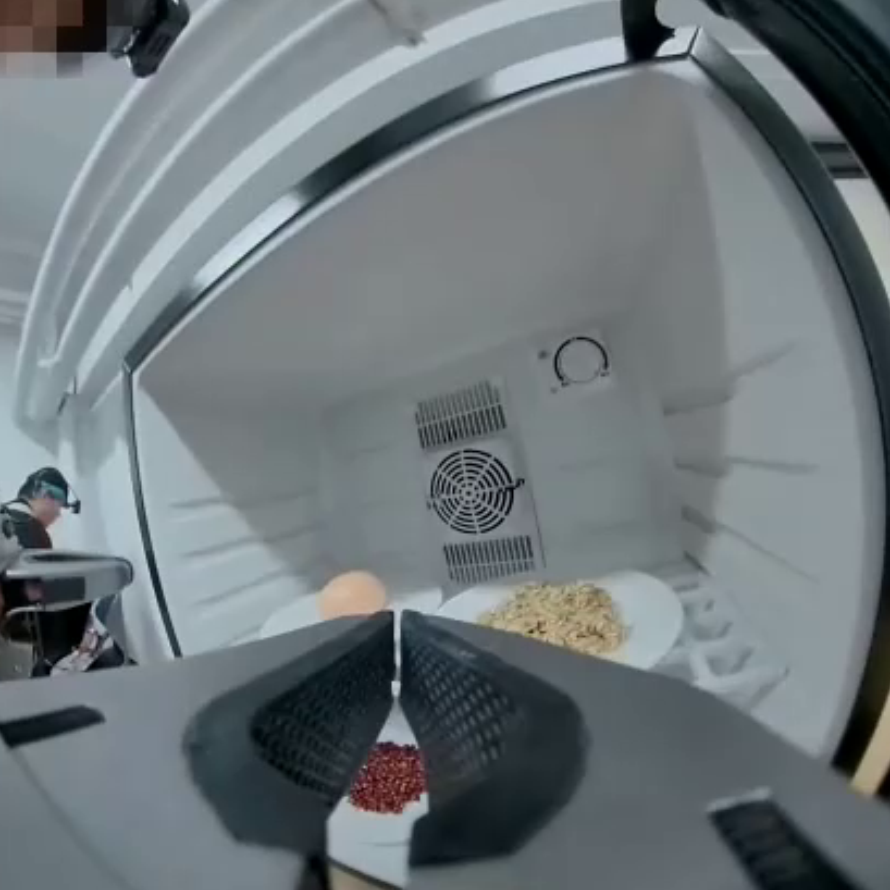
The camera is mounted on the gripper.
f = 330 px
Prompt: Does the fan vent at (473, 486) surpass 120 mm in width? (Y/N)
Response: N.

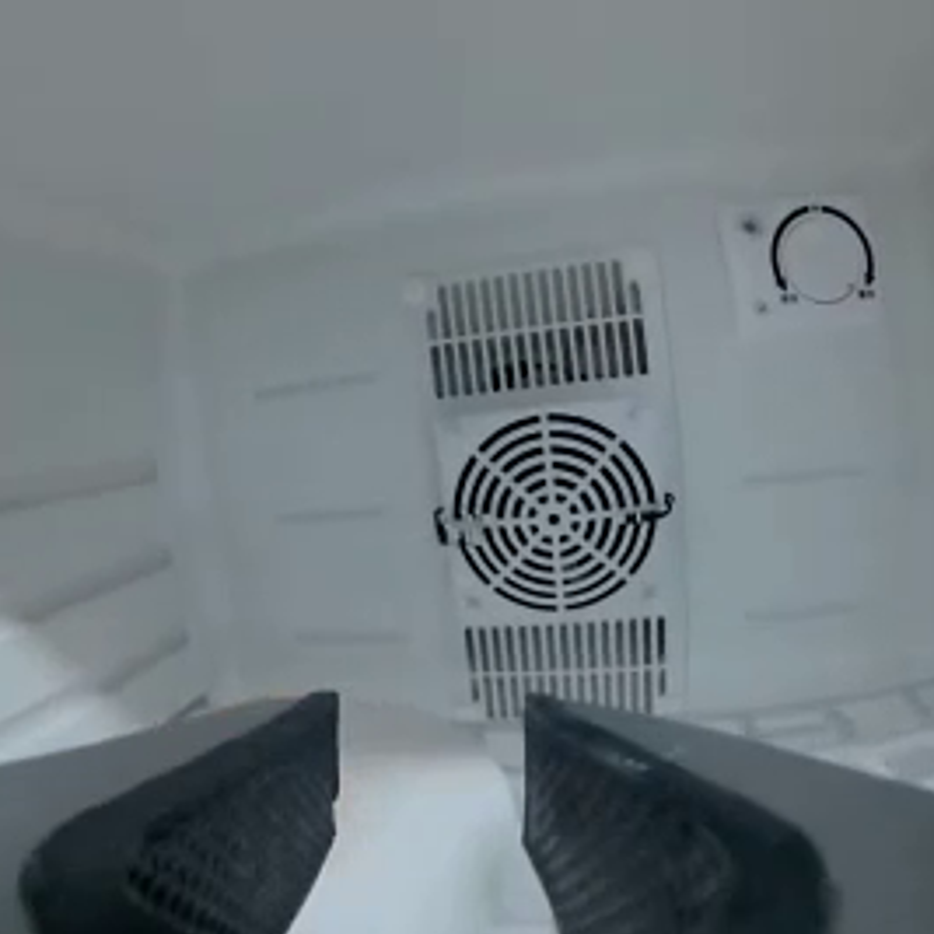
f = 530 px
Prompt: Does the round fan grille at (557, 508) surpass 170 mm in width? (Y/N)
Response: N.

